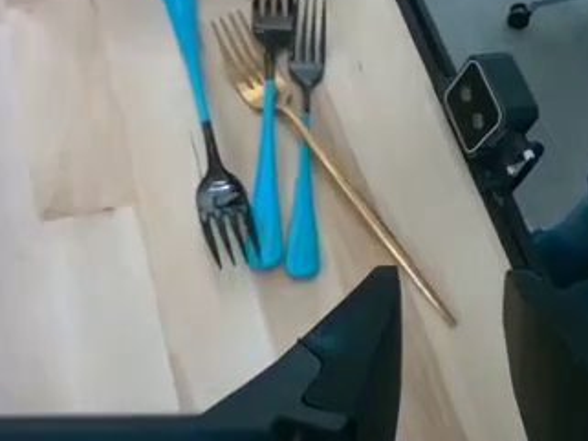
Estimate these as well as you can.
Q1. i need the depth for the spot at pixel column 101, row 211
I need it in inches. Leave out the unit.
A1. 12.4

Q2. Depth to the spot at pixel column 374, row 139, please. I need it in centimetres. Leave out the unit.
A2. 34.9

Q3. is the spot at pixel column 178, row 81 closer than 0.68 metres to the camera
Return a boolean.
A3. true

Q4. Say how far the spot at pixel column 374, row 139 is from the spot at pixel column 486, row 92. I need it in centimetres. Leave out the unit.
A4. 7.2

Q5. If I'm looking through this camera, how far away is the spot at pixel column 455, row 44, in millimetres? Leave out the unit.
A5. 1450

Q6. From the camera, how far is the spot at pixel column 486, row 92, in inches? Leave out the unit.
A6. 12.2

